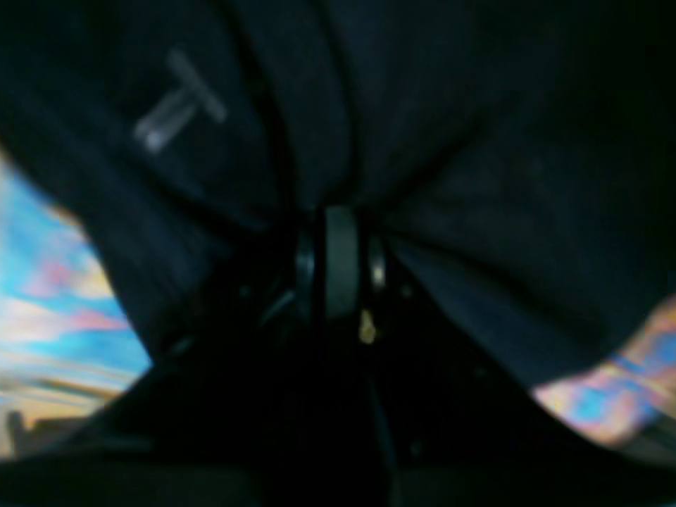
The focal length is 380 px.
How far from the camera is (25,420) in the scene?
0.114 meters

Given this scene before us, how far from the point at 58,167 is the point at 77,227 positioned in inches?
0.63

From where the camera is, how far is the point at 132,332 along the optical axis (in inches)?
4.43

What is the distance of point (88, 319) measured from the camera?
0.364ft

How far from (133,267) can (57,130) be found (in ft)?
0.127

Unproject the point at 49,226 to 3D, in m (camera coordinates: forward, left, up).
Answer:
(0.103, 0.079, 0.007)

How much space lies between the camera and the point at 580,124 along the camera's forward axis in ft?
0.414

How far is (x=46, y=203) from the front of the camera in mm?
101

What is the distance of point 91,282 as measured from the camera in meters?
0.108

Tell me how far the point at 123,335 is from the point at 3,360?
36 mm

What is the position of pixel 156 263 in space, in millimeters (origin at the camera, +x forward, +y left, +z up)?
(104, 49, -3)

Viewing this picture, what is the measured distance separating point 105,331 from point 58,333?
0.014m

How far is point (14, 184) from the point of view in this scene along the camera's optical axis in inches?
3.95

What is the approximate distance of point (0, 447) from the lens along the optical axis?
114mm

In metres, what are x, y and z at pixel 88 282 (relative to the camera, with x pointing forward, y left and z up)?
(0.108, 0.071, -0.008)

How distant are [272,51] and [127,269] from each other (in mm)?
70

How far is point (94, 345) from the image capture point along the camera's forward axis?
11.3 centimetres
